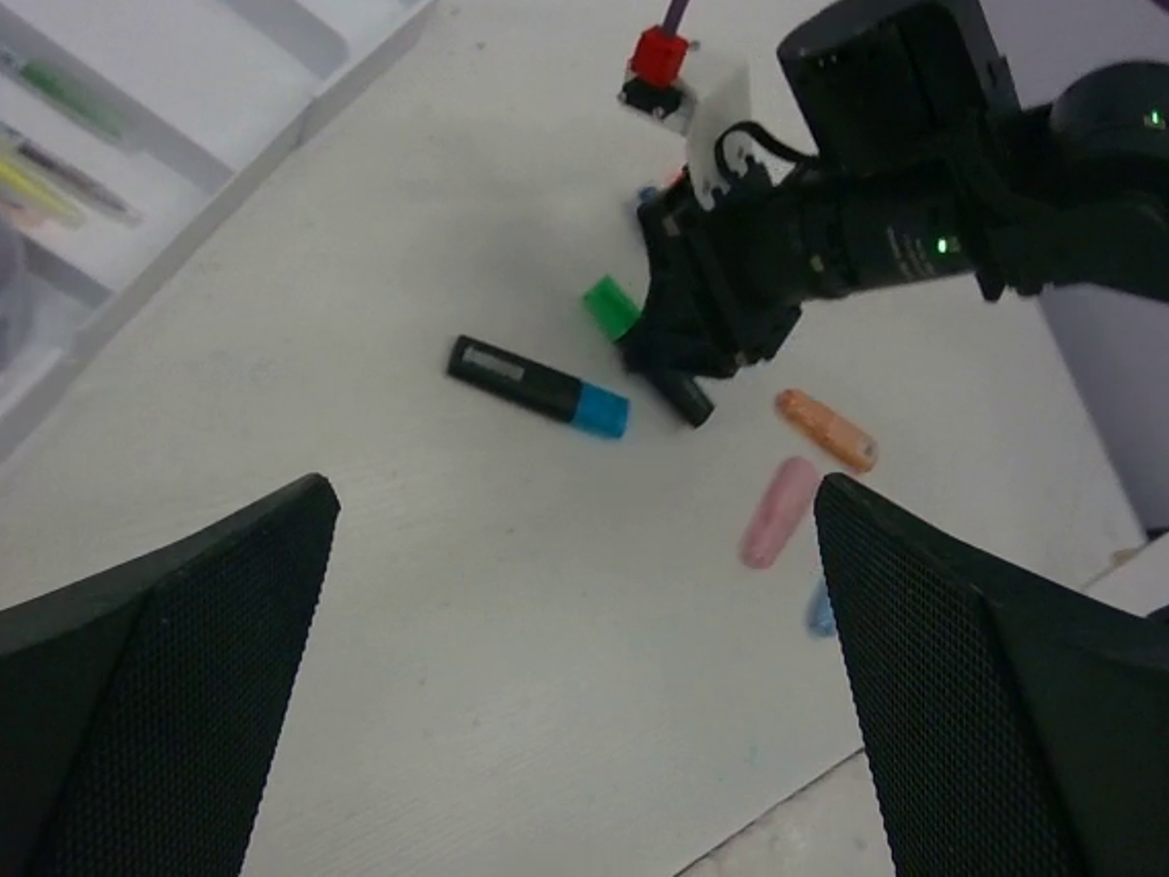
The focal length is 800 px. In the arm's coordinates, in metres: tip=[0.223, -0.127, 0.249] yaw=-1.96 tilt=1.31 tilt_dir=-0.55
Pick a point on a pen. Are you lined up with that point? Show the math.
Pen: at (91, 187)
Where the gripper would land if lowered straight down: (280, 651)
Error right in the image ≈ -0.115 m
Error up in the image ≈ 0.192 m
Image right, in the arm's axes = (cos(yaw), sin(yaw)) = (cos(-1.96), sin(-1.96)) = (-0.379, -0.925)
Image up, in the arm's axes = (-sin(yaw), cos(yaw)) = (0.925, -0.379)
Move = error right · image right + error up · image up = -0.115 · (-0.379, -0.925) + 0.192 · (0.925, -0.379) = (0.221, 0.034) m
Goal = tip + move = (0.223, -0.127) + (0.221, 0.034) = (0.444, -0.093) m
Distance to move = √(0.221² + 0.034²) = 0.224 m
Lined up (within 0.02 m)? 0.224 ≥ 0.02, so no
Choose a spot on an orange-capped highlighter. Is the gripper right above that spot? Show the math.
Orange-capped highlighter: at (808, 415)
Where the gripper would land if lowered straight down: (280, 651)
Error right in the image ≈ 0.311 m
Error up in the image ≈ 0.169 m
Image right, in the arm's axes = (cos(yaw), sin(yaw)) = (cos(-1.96), sin(-1.96)) = (-0.379, -0.925)
Image up, in the arm's axes = (-sin(yaw), cos(yaw)) = (0.925, -0.379)
Move = error right · image right + error up · image up = 0.311 · (-0.379, -0.925) + 0.169 · (0.925, -0.379) = (0.038, -0.352) m
Goal = tip + move = (0.223, -0.127) + (0.038, -0.352) = (0.261, -0.479) m
Distance to move = √(0.038² + (-0.352)²) = 0.354 m
Lined up (within 0.02 m)? 0.354 ≥ 0.02, so no
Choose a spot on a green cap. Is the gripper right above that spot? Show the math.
Green cap: at (607, 300)
Where the gripper would land if lowered straight down: (280, 651)
Error right in the image ≈ 0.144 m
Error up in the image ≈ 0.202 m
Image right, in the arm's axes = (cos(yaw), sin(yaw)) = (cos(-1.96), sin(-1.96)) = (-0.379, -0.925)
Image up, in the arm's axes = (-sin(yaw), cos(yaw)) = (0.925, -0.379)
Move = error right · image right + error up · image up = 0.144 · (-0.379, -0.925) + 0.202 · (0.925, -0.379) = (0.132, -0.210) m
Goal = tip + move = (0.223, -0.127) + (0.132, -0.210) = (0.355, -0.337) m
Distance to move = √(0.132² + (-0.210)²) = 0.248 m
Lined up (within 0.02 m)? 0.248 ≥ 0.02, so no
